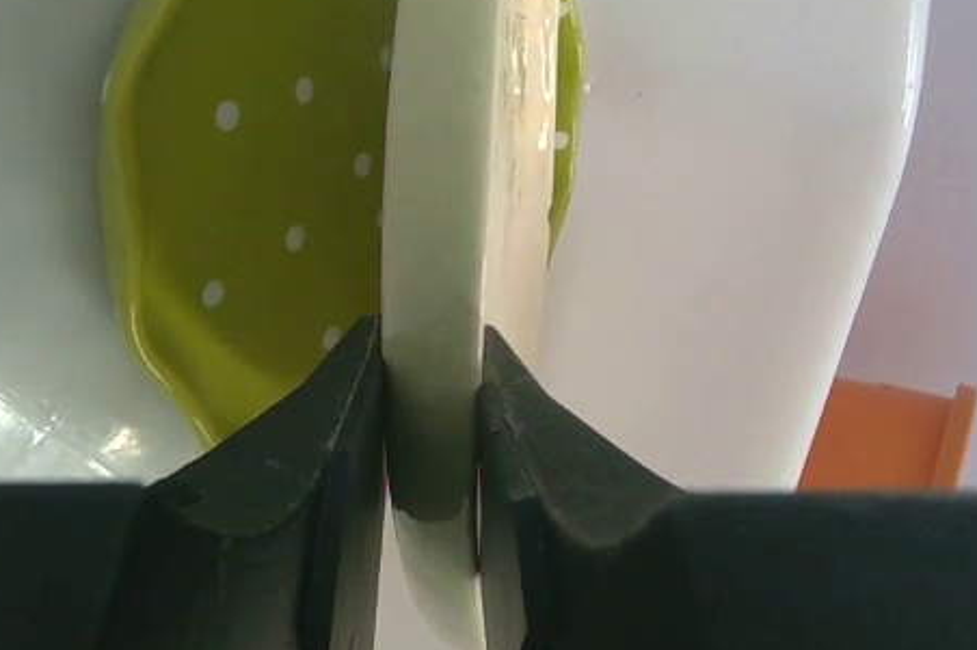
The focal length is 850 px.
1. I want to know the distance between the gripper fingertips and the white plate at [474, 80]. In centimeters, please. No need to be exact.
5 cm
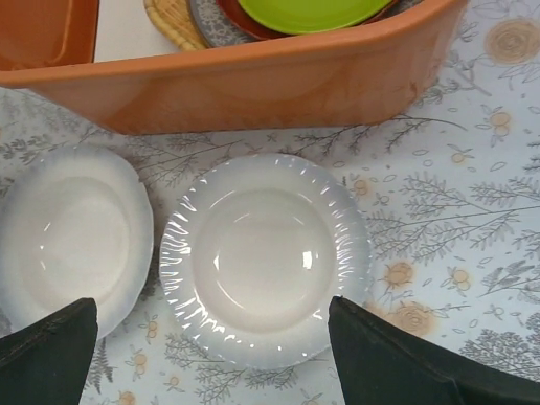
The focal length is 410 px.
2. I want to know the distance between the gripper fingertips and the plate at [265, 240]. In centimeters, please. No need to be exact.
23 cm
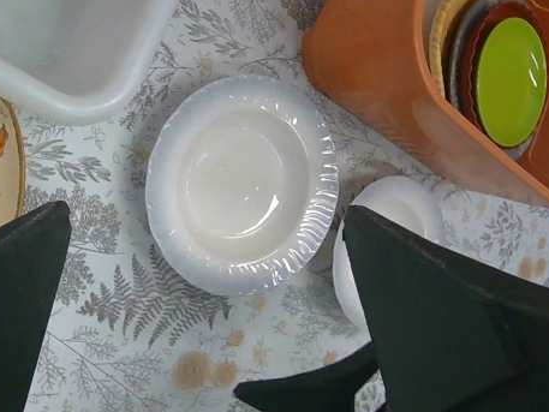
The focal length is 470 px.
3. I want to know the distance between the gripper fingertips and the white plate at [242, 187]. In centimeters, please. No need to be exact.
33 cm
